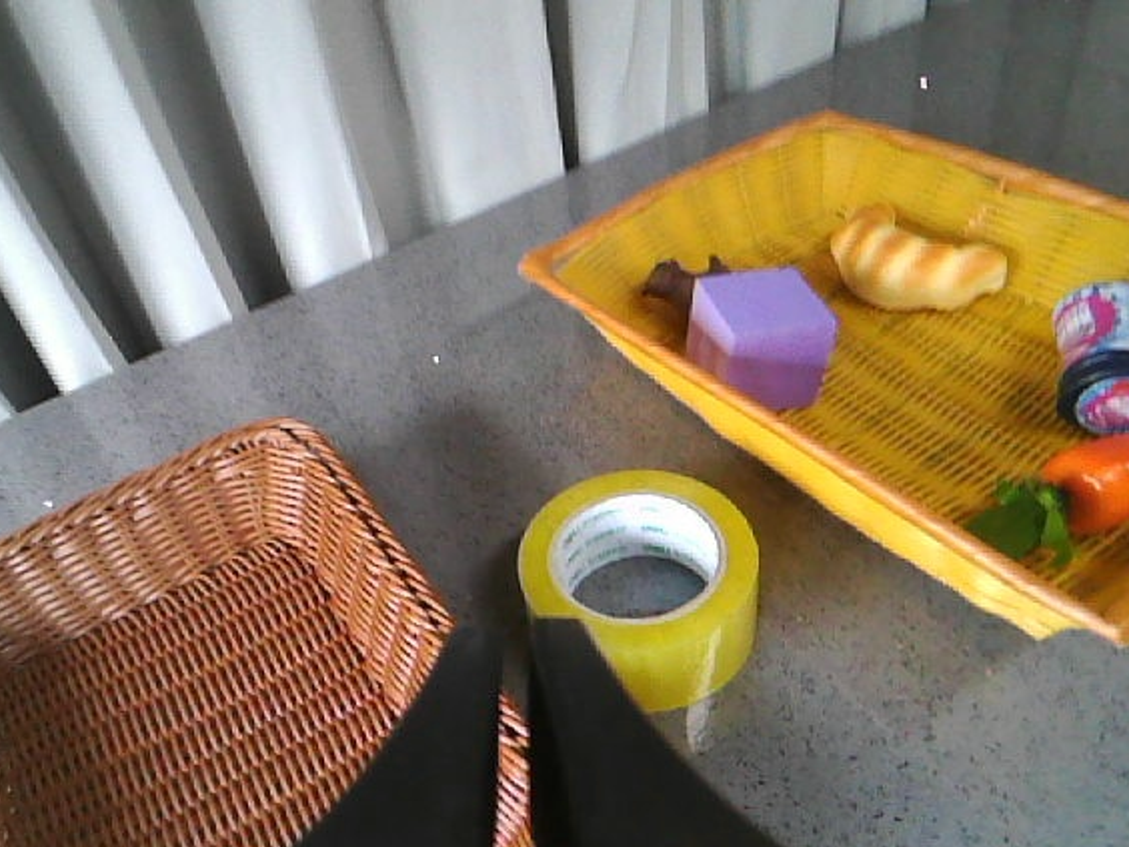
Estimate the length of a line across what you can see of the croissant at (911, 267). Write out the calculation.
Physical span ≈ 9.8 cm
Endpoints: (834, 236), (979, 294)
Span in pixels = sqrt((979 - 834)^2 + (294 - 236)^2) = 156 px
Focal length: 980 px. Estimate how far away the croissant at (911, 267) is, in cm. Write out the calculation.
Depth = focal length * physical span / span in pixels = 980 * 9.8 / 156 = 61.6 cm
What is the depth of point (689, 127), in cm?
81.2
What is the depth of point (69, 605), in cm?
50.2
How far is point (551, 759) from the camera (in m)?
0.087
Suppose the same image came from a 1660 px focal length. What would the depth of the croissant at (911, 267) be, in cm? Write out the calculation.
Depth = focal length * physical span / span in pixels = 1660 * 9.8 / 156 = 104.3 cm
